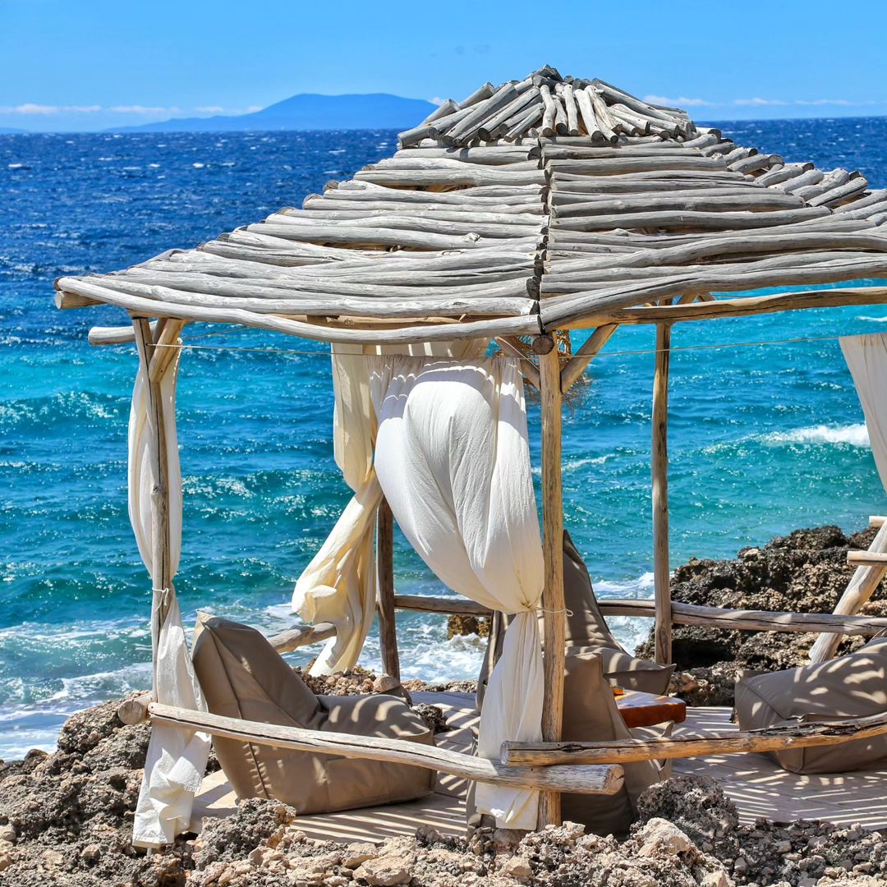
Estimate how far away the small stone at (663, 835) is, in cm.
851.6
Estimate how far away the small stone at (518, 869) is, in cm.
838.3
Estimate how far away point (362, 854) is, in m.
8.945
